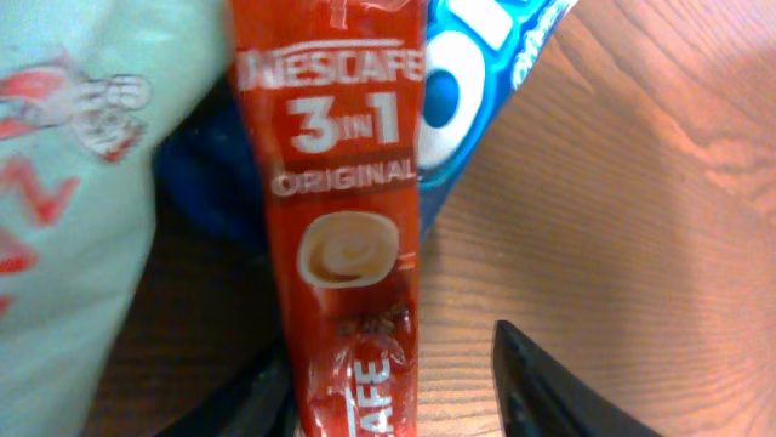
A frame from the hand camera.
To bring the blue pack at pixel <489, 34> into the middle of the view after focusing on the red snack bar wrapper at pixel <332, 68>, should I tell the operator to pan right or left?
right

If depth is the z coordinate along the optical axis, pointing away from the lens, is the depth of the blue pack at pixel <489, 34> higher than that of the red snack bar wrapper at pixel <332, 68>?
yes

